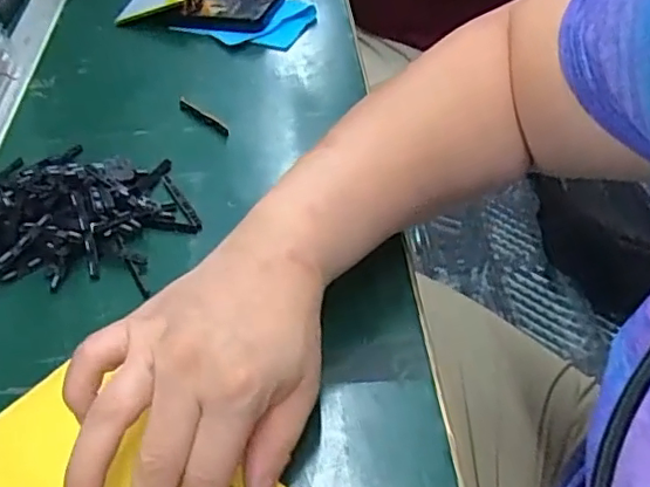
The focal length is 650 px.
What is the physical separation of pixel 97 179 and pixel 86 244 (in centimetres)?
6.1

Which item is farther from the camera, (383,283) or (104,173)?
(104,173)

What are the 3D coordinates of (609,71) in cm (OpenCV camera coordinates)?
(12.3, -7.5, 30.1)

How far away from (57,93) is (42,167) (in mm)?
122

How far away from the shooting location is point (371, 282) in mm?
388

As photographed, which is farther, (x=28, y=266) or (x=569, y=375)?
(x=569, y=375)

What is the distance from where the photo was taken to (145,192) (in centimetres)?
45.6

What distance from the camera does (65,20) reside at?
26.10 inches

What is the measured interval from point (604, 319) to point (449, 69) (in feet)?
1.638

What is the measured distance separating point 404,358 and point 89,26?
0.502 metres

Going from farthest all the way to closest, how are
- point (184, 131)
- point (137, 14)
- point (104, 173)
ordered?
point (137, 14) > point (184, 131) > point (104, 173)

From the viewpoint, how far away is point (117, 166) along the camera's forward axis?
0.457 m

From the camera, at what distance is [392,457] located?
12.52 inches

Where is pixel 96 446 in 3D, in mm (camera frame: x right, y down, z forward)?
(-93, 82, 257)

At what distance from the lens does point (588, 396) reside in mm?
535

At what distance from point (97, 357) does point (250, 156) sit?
0.243m

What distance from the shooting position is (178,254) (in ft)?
1.358

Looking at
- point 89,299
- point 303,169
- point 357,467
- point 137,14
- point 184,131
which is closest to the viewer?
point 357,467

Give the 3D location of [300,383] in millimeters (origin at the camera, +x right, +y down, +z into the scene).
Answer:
(-12, 64, 299)

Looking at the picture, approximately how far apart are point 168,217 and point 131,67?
0.750ft

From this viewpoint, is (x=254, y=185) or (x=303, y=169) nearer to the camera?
(x=303, y=169)

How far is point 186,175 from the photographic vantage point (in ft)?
1.550

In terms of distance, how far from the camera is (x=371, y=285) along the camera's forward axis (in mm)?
388
